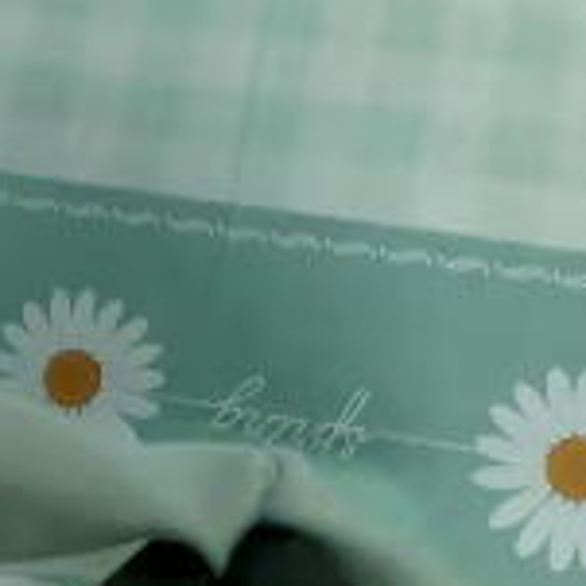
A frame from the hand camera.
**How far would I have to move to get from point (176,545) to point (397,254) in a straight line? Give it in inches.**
About 16.6 in.

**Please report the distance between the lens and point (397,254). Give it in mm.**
About 567 mm.

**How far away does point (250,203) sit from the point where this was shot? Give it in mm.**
About 581 mm.

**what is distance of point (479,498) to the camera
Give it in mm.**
About 530 mm.

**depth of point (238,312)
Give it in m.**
About 0.564 m.

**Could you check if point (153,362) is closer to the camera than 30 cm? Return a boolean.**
False

